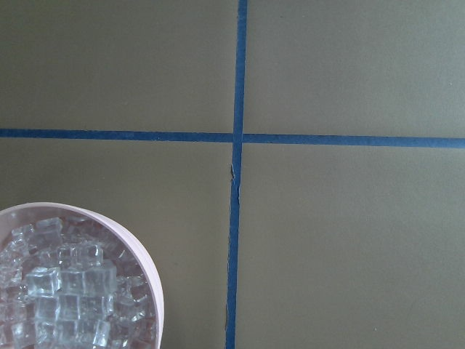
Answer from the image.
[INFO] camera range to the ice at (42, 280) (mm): 321
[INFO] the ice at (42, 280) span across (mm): 33
